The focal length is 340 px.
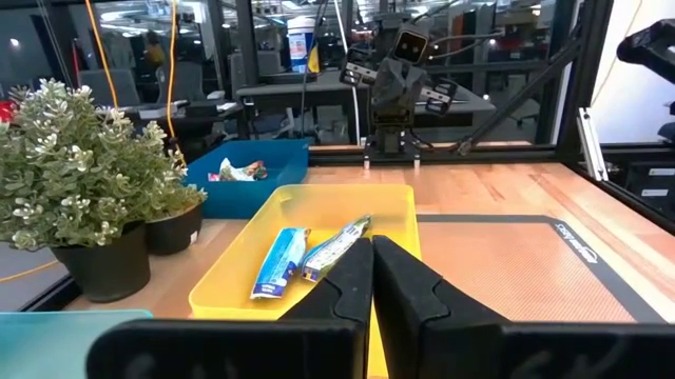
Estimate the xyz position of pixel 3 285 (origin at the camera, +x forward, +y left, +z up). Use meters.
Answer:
(0.406, 0.404, -0.111)

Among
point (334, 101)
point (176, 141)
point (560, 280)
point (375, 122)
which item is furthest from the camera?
point (176, 141)

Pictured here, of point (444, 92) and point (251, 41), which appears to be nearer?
point (444, 92)

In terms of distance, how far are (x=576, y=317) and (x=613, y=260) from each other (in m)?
0.129

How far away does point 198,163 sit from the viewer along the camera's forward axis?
650 millimetres

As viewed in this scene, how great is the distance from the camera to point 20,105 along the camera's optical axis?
305mm

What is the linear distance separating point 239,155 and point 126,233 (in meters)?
0.435

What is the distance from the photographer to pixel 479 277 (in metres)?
0.380

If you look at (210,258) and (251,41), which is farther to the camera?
(251,41)

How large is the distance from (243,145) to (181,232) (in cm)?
34.9

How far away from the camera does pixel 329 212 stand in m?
0.491

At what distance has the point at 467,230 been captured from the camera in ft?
1.566

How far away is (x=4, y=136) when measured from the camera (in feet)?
0.934

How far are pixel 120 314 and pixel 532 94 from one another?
754mm

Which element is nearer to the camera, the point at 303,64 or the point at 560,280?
the point at 560,280

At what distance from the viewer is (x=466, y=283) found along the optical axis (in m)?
0.372

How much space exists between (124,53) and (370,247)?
14.542 feet

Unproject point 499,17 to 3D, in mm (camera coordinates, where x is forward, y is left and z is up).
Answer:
(2273, -1067, 1186)

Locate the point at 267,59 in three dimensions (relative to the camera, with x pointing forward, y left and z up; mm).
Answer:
(1220, 263, 481)

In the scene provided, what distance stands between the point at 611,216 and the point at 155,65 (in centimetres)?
418.9

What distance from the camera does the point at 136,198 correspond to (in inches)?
13.40

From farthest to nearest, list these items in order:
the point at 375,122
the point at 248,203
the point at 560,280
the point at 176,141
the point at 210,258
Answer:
1. the point at 176,141
2. the point at 375,122
3. the point at 248,203
4. the point at 210,258
5. the point at 560,280

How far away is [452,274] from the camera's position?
389mm
